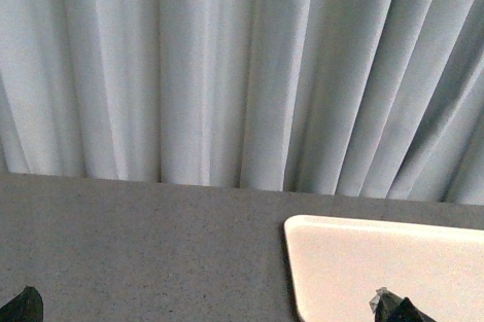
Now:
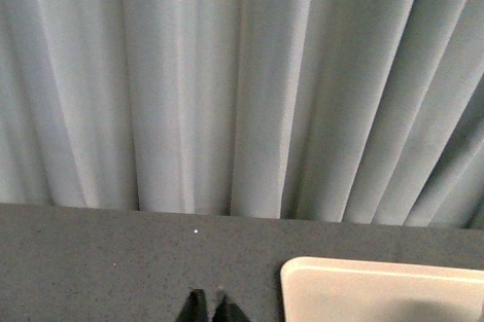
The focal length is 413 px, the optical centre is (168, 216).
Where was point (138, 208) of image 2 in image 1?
[160, 181]
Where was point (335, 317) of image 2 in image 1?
[327, 259]
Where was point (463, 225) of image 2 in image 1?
[436, 200]
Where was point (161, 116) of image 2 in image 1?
[186, 100]
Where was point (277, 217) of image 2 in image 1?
[280, 190]
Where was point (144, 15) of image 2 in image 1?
[178, 16]
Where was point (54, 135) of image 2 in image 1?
[95, 114]
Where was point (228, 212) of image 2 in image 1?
[238, 185]
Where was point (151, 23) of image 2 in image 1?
[183, 22]
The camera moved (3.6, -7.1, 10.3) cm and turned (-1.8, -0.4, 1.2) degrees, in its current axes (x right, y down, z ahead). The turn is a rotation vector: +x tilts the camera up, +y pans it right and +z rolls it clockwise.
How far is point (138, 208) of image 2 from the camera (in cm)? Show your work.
Same point in image 1: (160, 181)
Lens distortion: small
Without the rotation = (160, 181) rotated by (1.8, 0.4, -1.2) degrees = (162, 168)
Disparity in y = 168 − 208 = -40 px
Pixels from centre = 168 − 216 = -48 px
Depth = (focal length × move down − pixels from centre × move ahead) / disparity = (413 × (-7.1) − (-48) × 10.3) / (-40) = (-2932.3 − (-494.4)) / (-40) = -2437.9 / (-40) = 60.9 cm
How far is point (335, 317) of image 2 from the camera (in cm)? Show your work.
Same point in image 1: (327, 259)
Lens distortion: small
Without the rotation = (327, 259) rotated by (1.8, 0.4, -1.2) degrees = (331, 243)
Disparity in y = 243 − 317 = -74 px
Pixels from centre = 243 − 216 = 27 px
Depth = (focal length × move down − pixels from centre × move ahead) / disparity = (413 × (-7.1) − 27 × 10.3) / (-74) = (-2932.3 − 278.1) / (-74) = -3210.4 / (-74) = 43.4 cm
